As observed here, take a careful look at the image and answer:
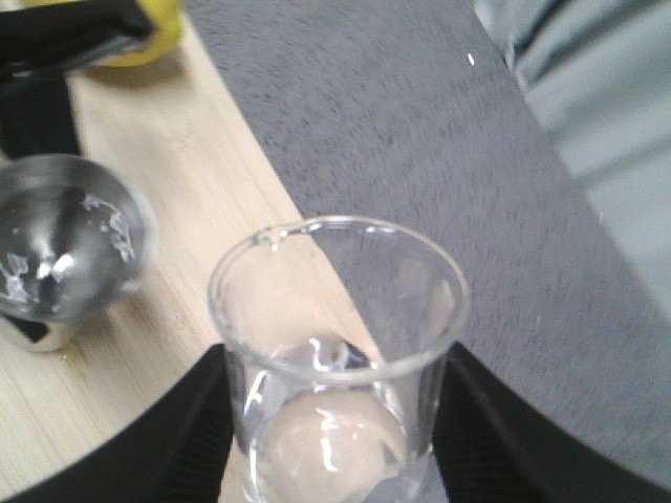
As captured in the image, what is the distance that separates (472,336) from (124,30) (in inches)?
12.29

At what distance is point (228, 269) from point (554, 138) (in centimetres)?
44.6

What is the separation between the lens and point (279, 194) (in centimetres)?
32.6

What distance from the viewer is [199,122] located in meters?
0.314

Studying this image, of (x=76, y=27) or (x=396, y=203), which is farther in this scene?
(x=396, y=203)

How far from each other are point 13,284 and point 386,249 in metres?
0.270

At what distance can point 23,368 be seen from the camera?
0.232 m

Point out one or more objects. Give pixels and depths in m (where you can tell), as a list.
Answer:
- clear glass beaker [338, 347]
- jigger [63, 253]: 0.146 m

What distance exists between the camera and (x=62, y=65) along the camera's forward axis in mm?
171

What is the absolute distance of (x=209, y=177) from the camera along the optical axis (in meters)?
0.306

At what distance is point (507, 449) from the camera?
0.074 meters

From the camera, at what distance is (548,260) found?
47.0 centimetres

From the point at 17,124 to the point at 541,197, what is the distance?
0.447 metres

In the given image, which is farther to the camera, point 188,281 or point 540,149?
point 540,149

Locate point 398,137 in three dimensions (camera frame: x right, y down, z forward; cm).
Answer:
(4.9, -8.5, 42.3)

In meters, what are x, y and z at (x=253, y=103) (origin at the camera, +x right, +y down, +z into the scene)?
(-0.060, -0.096, 0.361)

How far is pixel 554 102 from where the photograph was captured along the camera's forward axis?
1.683 ft

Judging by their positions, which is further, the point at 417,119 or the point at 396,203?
the point at 417,119
